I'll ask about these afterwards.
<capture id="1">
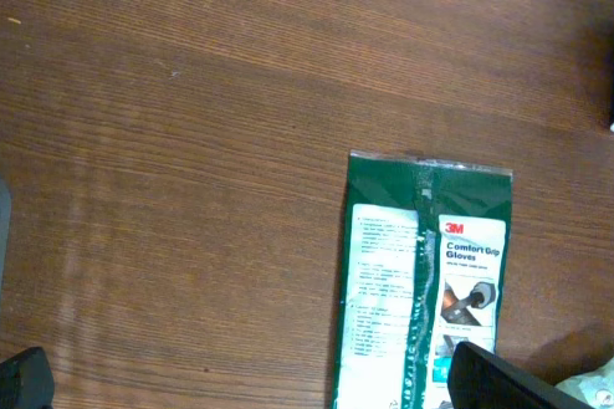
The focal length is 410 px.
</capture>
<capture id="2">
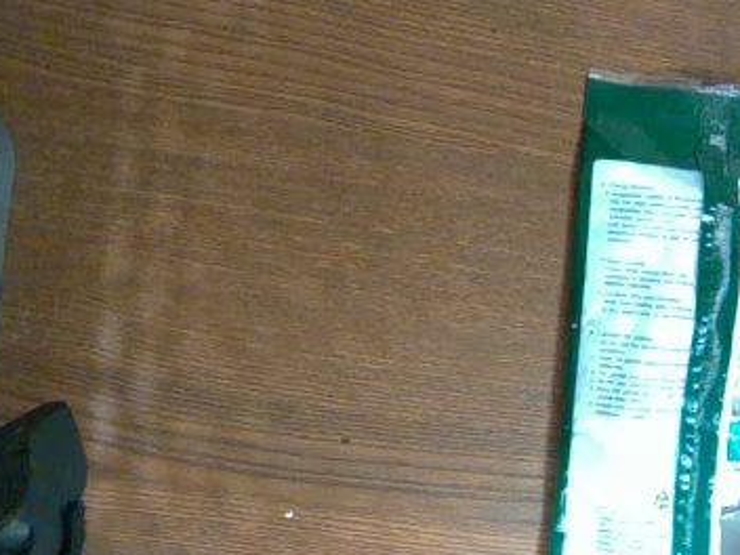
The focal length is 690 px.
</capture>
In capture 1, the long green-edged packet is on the right.
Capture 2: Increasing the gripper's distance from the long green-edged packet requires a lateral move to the left.
